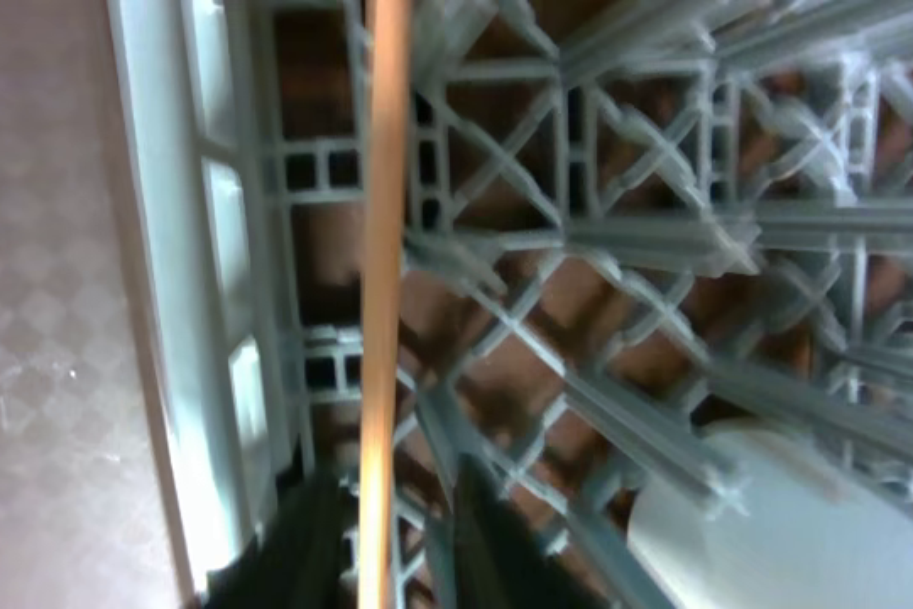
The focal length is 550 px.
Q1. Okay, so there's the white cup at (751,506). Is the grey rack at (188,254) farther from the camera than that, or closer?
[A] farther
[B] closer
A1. B

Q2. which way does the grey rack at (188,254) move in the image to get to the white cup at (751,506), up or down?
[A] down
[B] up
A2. A

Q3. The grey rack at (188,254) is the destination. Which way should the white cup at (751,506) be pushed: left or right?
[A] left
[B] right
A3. A

